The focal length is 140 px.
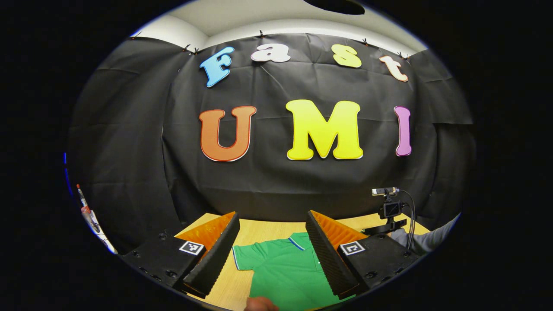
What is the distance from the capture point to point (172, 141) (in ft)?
1.96

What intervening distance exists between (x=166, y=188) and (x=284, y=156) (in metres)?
0.69

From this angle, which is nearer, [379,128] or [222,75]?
[379,128]

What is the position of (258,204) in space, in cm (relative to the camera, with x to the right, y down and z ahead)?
(-8.1, 24.2, 59.5)

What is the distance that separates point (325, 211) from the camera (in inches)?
22.00

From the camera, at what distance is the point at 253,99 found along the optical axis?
0.62m

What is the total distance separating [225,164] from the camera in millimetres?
606

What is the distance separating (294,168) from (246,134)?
0.889 ft

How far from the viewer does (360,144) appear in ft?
1.71

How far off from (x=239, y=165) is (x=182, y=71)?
2.901 ft

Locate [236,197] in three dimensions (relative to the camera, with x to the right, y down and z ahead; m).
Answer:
(-0.182, 0.212, 0.605)

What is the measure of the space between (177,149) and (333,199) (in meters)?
0.82

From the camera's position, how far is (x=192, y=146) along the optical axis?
24.57 inches

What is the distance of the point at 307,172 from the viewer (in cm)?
55.5

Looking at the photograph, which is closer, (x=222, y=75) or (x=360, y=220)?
(x=360, y=220)

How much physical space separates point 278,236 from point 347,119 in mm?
628

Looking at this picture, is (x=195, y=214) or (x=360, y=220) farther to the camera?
(x=195, y=214)

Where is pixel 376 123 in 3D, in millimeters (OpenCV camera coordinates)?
(473, -183, 503)

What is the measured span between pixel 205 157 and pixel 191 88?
1.672 ft

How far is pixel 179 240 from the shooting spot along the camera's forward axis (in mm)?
61

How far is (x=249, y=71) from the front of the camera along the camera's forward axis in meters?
0.62
